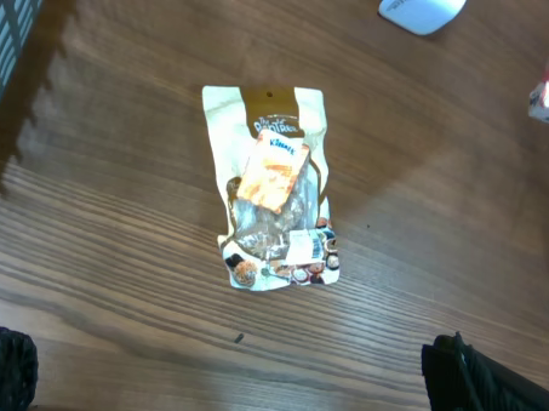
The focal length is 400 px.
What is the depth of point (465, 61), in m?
0.552
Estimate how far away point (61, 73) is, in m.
0.379
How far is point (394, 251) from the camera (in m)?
0.515
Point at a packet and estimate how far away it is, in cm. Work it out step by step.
Pixel: (268, 126)
Edge pixels: (262, 89), (283, 285)
Apparent span = sqrt((283 - 262)**2 + (285 - 89)**2) = 197 px
True span ~ 22.0 cm
Depth = focal length * true span / apparent span = 400 * 22.0 / 197 = 44.7 cm
